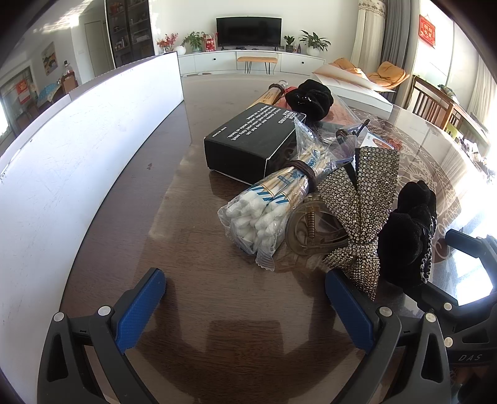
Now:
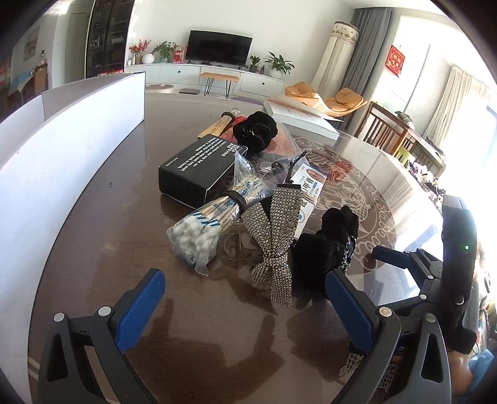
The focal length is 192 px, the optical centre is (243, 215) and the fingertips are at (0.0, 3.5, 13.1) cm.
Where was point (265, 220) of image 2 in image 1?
[352, 191]
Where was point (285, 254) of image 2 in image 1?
[376, 239]
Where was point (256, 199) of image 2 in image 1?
[326, 170]
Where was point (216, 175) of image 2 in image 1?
[274, 144]
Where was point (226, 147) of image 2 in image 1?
[282, 114]
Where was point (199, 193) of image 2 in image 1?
[257, 165]
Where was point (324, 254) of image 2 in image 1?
[413, 239]
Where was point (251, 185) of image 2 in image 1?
[318, 154]
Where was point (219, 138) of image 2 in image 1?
[272, 106]
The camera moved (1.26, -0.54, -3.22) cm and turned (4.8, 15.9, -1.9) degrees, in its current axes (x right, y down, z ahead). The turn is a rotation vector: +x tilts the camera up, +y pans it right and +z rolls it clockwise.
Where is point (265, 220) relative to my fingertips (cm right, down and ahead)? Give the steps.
Same point in image 1: (352, 191)
Lens distortion: too large to triangulate
Depth by eye ≈ 12.1 cm
Right of the camera = (x - centre x) × depth / focal length = (265 - 243) × 12.1 / 192 = 1.4 cm
Down from the camera = (y - centre y) × depth / focal length = (220 - 215) × 12.1 / 192 = 0.3 cm
Offset = (right, down, depth) - fingertips = (1.4, 0.3, 12.1) - (0.0, 3.5, 13.1) = (1.4, -3.2, -1.0) cm
Between the fingers? no
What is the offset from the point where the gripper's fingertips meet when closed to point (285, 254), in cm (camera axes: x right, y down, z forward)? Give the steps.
Same point in image 1: (376, 239)
Lens distortion: too large to triangulate
Depth by eye ≈ 11.9 cm
Right of the camera = (x - centre x) × depth / focal length = (285 - 243) × 11.9 / 192 = 2.6 cm
Down from the camera = (y - centre y) × depth / focal length = (254 - 215) × 11.9 / 192 = 2.4 cm
Offset = (right, down, depth) - fingertips = (2.6, 2.4, 11.9) - (0.0, 3.5, 13.1) = (2.6, -1.1, -1.2) cm
Between the fingers? maybe
